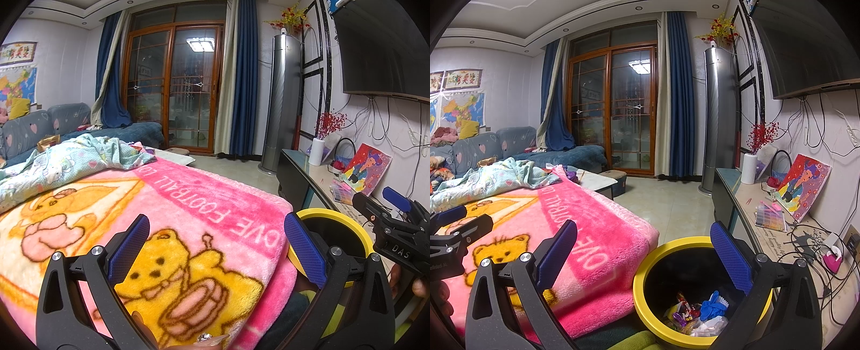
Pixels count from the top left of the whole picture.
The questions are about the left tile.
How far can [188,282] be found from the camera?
17.8cm

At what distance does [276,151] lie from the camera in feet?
6.258

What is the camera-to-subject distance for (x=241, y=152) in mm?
2233

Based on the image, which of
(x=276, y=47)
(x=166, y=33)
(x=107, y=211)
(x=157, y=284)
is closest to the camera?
(x=157, y=284)

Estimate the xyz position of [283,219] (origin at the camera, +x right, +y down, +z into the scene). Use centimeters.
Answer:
(14.2, 9.9, 31.2)

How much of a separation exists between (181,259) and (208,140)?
2.417 metres

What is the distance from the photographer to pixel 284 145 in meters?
1.917

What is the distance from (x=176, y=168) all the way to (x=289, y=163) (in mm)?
992

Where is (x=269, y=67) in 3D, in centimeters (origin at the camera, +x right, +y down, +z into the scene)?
(75.8, -144.4, 188.3)

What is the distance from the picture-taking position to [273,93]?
173.5 centimetres

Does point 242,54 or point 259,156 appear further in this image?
point 259,156

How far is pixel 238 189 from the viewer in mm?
427

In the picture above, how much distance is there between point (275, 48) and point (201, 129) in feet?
5.428

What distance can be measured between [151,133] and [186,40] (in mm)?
1641

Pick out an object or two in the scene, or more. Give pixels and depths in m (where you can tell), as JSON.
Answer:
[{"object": "light blue quilt", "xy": [66, 161]}, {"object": "pink bear blanket", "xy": [187, 215], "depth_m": 0.318}]

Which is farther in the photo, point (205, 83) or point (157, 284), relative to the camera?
point (205, 83)

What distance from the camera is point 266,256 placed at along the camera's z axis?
228 mm

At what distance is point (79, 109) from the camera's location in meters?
2.044
